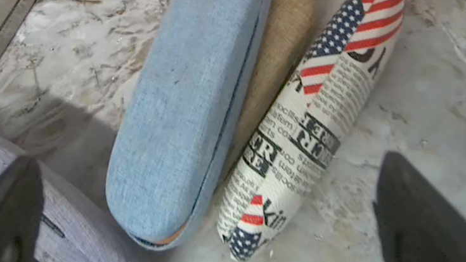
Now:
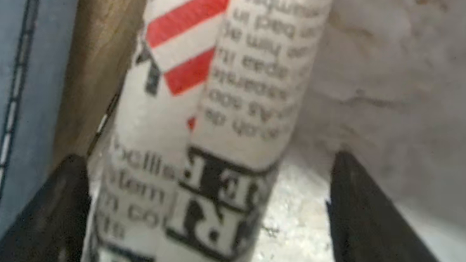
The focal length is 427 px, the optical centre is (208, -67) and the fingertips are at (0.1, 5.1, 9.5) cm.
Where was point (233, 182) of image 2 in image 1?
[316, 130]
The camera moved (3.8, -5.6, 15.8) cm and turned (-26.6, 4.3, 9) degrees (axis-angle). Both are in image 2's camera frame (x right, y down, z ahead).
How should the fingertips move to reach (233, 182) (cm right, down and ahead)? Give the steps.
In image 1: (316, 130)
Lens distortion: small, but non-square pixels can throw off triangulation
Depth by eye ≈ 6.4 cm
Right of the camera ≈ 0.4 cm
Down from the camera ≈ 3.5 cm
From the fingertips = (right, down, depth) - fingertips = (0.4, 3.5, 6.4) - (0.1, 5.1, 9.5) = (0.3, -1.6, -3.1) cm
Between the fingers? no
